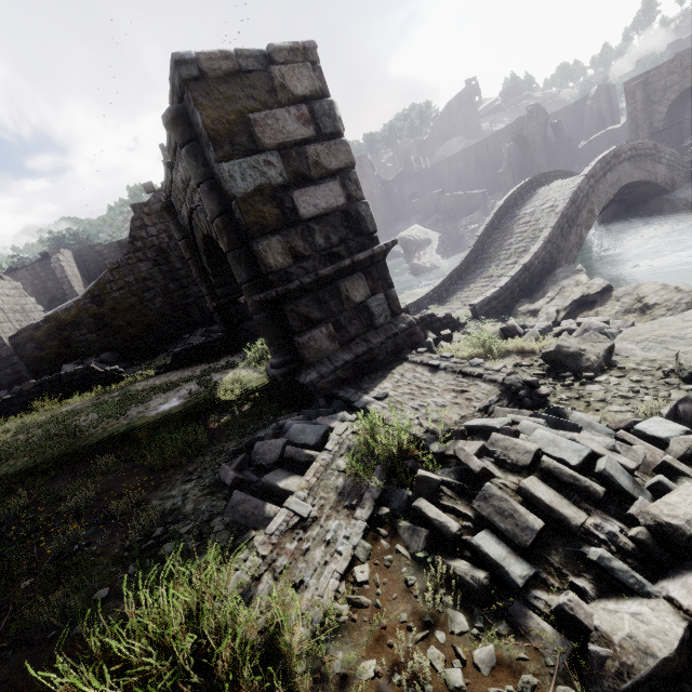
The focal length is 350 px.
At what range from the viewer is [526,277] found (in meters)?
12.7

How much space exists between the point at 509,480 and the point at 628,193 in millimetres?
21246

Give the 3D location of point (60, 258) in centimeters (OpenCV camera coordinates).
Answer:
(-2156, -656, 2608)

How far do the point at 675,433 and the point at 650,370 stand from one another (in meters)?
2.16

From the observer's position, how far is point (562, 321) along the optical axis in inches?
383

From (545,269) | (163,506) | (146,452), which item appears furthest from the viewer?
(545,269)

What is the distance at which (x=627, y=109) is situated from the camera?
24.6 m

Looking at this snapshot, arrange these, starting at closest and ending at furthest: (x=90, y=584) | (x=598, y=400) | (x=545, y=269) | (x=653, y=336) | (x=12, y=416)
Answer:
(x=90, y=584) → (x=598, y=400) → (x=653, y=336) → (x=12, y=416) → (x=545, y=269)

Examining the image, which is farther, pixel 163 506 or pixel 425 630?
pixel 163 506

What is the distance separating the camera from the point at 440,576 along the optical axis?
309 cm

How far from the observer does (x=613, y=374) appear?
5.62m

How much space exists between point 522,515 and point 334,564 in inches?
69.6

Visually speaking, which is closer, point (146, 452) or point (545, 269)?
point (146, 452)

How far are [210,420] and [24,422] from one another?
5294 mm

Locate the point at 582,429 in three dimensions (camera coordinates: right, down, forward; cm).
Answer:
(283, 100, 414)

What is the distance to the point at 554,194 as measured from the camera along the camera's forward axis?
51.9 feet

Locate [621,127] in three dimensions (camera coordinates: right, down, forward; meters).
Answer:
(26.64, -21.20, 33.50)

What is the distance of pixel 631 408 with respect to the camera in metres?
4.66

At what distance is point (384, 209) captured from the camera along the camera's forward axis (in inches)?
1988

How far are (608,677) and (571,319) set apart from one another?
358 inches

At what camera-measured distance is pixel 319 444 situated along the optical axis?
4961 millimetres

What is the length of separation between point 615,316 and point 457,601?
9.07m

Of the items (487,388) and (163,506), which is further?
(487,388)
